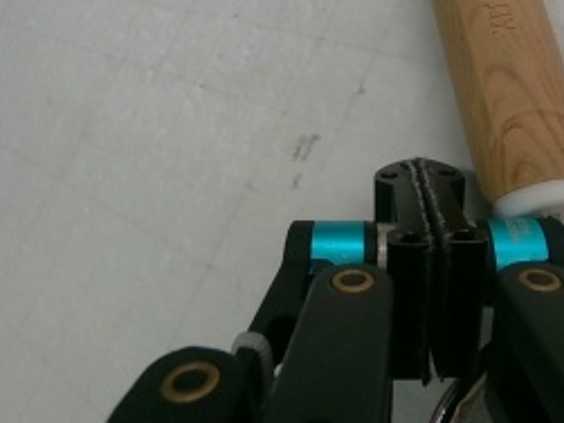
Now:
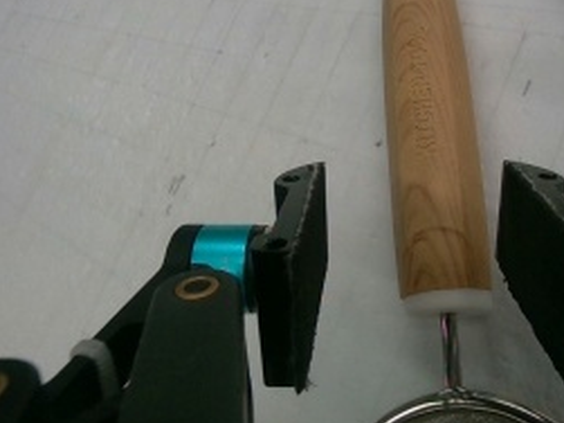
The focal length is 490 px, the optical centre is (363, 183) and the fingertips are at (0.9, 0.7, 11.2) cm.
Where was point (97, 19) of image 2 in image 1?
out of view
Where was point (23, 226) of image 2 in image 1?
[62, 199]
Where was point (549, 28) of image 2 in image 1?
out of view
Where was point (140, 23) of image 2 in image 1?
out of view
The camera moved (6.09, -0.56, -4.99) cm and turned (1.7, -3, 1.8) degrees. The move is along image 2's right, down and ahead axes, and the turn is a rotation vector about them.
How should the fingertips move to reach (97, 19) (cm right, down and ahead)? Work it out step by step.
Same point in image 1: out of view, so can't triangulate
Depth by eye ≈ 24.8 cm
Right of the camera ≈ -13.6 cm
Down from the camera ≈ -8.4 cm
Offset = (right, down, depth) - fingertips = (-13.6, -8.4, 24.8) - (0.9, 0.7, 11.2) = (-14.5, -9.1, 13.6) cm
If I closed now, would that point be between the fingertips? no
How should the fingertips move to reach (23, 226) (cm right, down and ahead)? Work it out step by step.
Same point in image 1: (62, 199)
Lens distortion: small
With the camera's turn undone = (62, 199) rotated by (-1.7, 3, -1.8) degrees = (97, 222)
Shift in x = 97 - 23 = 74 px
Pixels from centre = 97 - 363 = -266 px
Depth = (focal length * move right - pixels from centre * move ahead) / shift = (490 * 6.09 - (-266) * (-4.99)) / 74 = (2984.1 - 1327.34) / 74 = 1656.76 / 74 = 22.4 cm
Right of the camera = (x - centre x) * depth / focal length = (23 - 363) * 22.4 / 490 = -15.5 cm
Down from the camera = (y - centre y) * depth / focal length = (226 - 183) * 22.4 / 490 = 2.0 cm
Offset = (right, down, depth) - fingertips = (-15.5, 2.0, 22.4) - (0.9, 0.7, 11.2) = (-16.4, 1.3, 11.2) cm
If I closed now, would that point be between the fingertips? no
